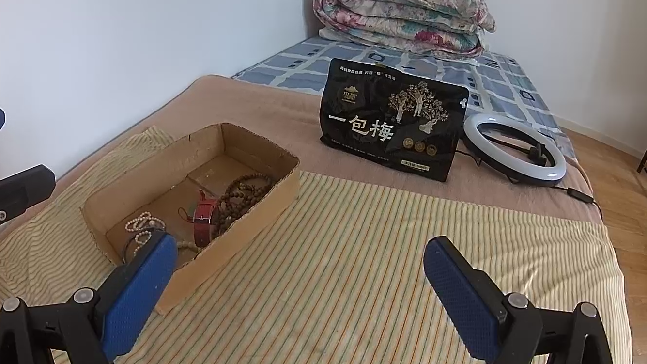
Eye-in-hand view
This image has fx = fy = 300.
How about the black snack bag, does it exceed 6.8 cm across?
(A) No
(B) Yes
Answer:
(B) Yes
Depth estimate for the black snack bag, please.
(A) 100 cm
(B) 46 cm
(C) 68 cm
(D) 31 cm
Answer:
(B) 46 cm
